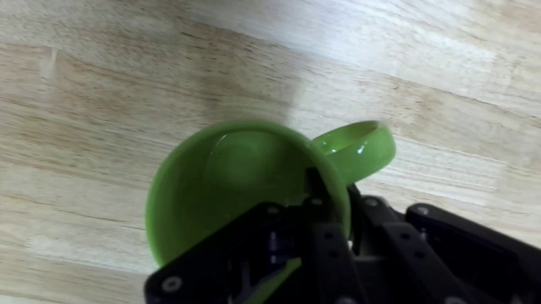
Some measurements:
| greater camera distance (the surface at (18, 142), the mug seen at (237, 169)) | The surface at (18, 142) |
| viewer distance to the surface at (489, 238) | 0.103 metres |
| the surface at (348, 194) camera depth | 0.140 metres |
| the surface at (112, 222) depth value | 0.305 metres |
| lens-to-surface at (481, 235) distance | 0.105 metres |
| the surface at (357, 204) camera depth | 0.128 metres |
